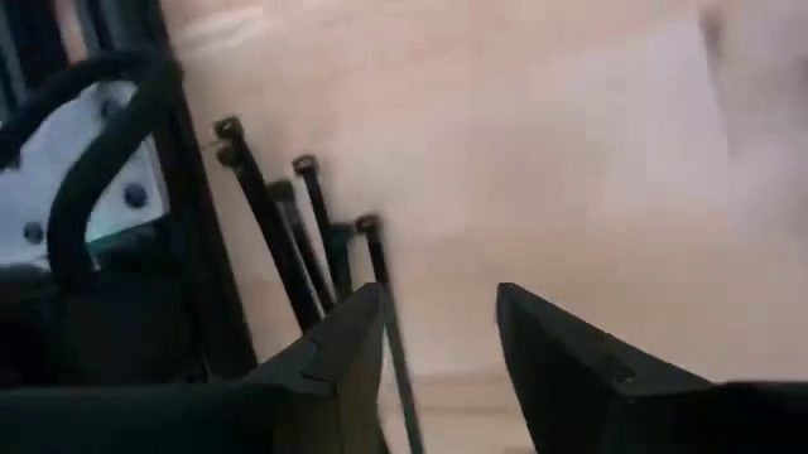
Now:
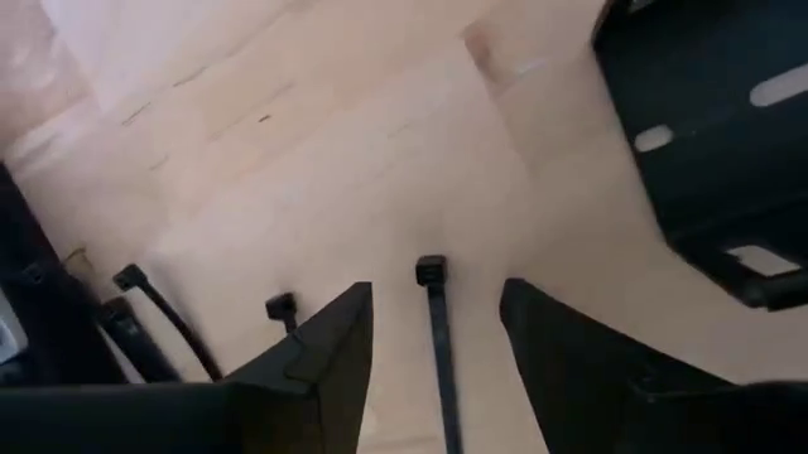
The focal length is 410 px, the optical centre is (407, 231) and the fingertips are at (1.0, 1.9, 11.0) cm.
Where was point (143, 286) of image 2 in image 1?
[309, 181]
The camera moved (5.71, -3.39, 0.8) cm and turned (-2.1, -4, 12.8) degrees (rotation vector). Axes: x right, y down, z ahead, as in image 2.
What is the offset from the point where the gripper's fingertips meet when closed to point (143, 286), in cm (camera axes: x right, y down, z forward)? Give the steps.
Match in image 1: (309, 181)
Lens distortion: small
With the camera's turn undone = (309, 181) rotated by (2.1, 4, -12.8) degrees = (328, 186)
Parallax in x = 328 − 143 = 185 px
Pixels from centre = 328 − 407 = -79 px
Depth = (focal length × move right − pixels from centre × move ahead) ÷ parallax = (410 × 5.71 − (-79) × 0.8) ÷ 185 = (2341.1 − (-63.2)) ÷ 185 = 2404.3 ÷ 185 = 13.0 cm
Right of the camera = (x − centre x) × depth ÷ focal length = (143 − 407) × 13.0 ÷ 410 = -8.4 cm
Down from the camera = (y − centre y) × depth ÷ focal length = (286 − 231) × 13.0 ÷ 410 = 1.7 cm
From the fingertips = (right, down, depth) − fingertips = (-8.4, 1.7, 13.0) − (1.0, 1.9, 11.0) = (-9.4, -0.2, 2.0) cm
Between the fingers? no
